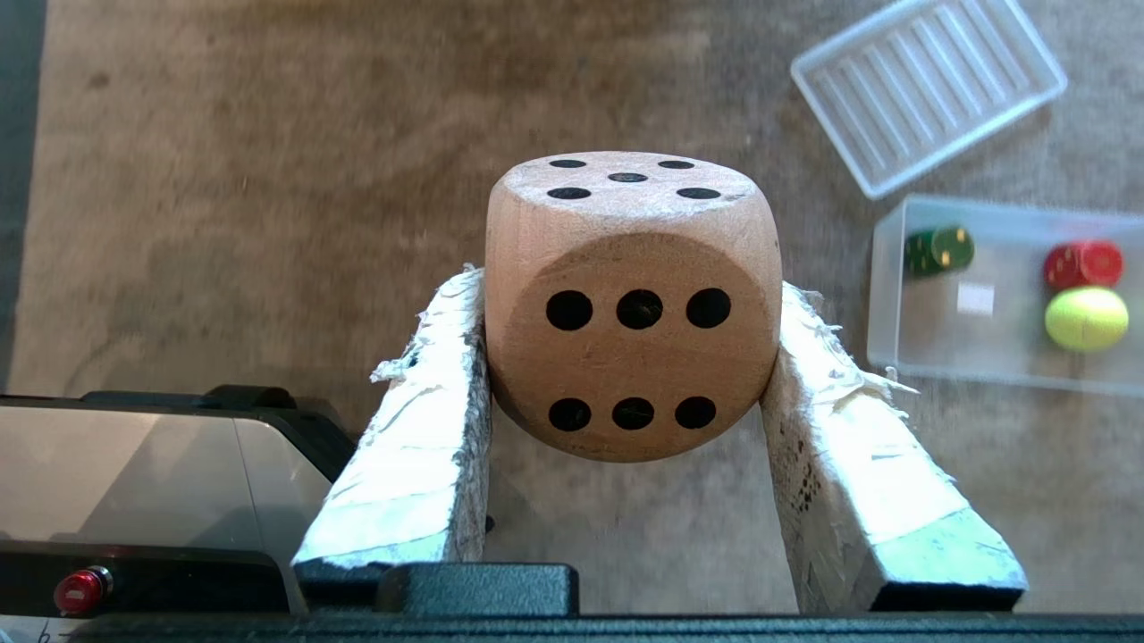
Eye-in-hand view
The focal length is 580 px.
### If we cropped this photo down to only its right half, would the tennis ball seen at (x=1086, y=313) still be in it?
Yes.

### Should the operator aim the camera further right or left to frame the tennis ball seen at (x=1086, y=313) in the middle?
Right.

